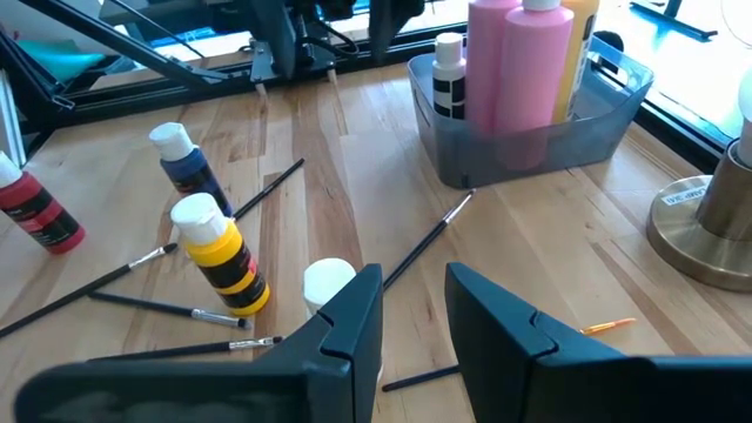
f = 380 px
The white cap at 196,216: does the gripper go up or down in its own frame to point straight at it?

down

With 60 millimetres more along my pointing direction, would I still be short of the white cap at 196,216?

yep

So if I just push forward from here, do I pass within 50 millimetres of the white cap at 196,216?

nope

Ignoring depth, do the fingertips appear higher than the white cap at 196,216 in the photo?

nope

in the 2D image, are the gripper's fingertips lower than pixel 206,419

nope

